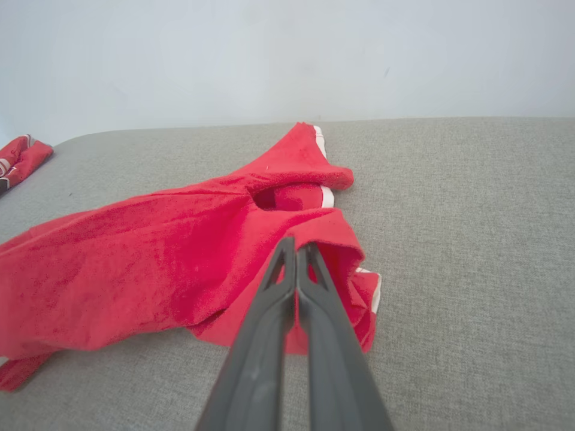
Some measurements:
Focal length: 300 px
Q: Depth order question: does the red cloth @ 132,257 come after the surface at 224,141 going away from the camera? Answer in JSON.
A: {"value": false}
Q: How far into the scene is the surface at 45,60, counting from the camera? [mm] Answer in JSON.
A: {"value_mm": 674}
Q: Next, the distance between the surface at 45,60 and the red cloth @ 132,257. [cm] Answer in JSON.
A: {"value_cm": 77.1}
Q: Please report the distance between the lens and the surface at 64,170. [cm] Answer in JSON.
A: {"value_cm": 40.7}
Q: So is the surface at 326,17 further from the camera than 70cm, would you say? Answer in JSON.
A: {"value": false}
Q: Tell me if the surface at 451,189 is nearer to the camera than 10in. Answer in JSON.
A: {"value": true}
